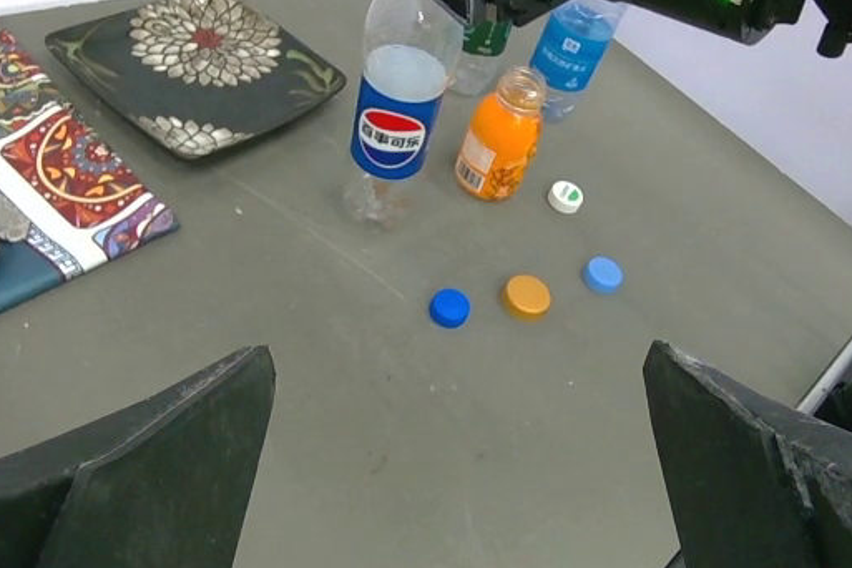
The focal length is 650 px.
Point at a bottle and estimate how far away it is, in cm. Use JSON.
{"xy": [412, 39], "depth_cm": 39.3}
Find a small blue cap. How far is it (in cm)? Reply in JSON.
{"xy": [449, 309], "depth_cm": 50.2}
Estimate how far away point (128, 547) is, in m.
0.09
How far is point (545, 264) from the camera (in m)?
0.57
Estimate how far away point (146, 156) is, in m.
0.52
